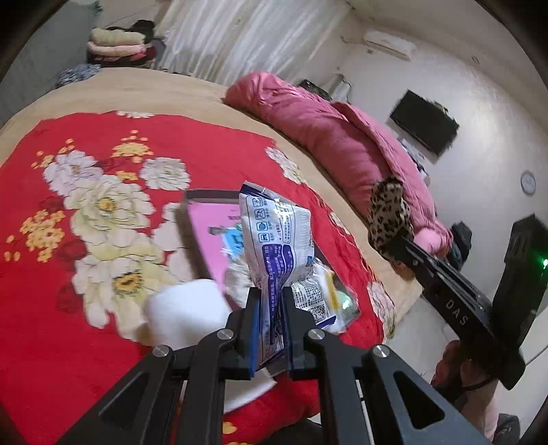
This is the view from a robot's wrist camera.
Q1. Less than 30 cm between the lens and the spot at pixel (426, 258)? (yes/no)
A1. yes

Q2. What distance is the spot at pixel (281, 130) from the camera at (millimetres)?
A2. roughly 957 mm

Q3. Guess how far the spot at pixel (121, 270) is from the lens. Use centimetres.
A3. roughly 21.2 cm

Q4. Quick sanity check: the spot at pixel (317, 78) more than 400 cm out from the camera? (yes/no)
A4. no

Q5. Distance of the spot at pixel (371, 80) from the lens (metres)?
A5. roughly 2.062 m

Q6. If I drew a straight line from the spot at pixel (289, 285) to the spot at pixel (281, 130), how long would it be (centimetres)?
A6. roughly 101.7 cm

